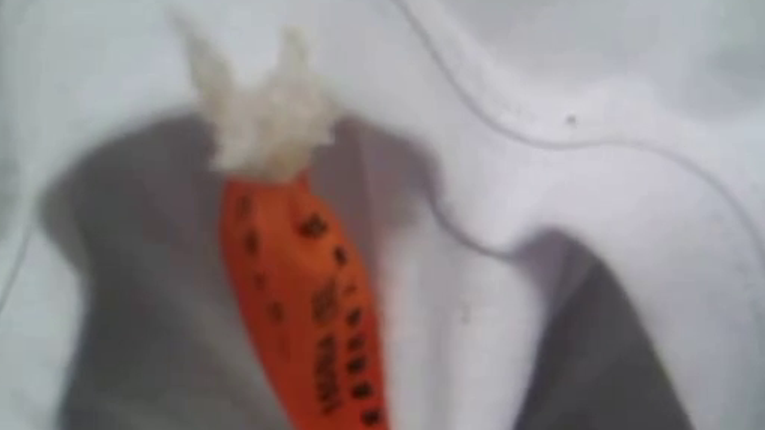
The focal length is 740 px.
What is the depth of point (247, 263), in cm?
9.6
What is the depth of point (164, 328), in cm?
10.8
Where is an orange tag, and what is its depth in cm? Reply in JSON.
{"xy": [296, 266], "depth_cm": 9.6}
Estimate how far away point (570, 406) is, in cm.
11.4
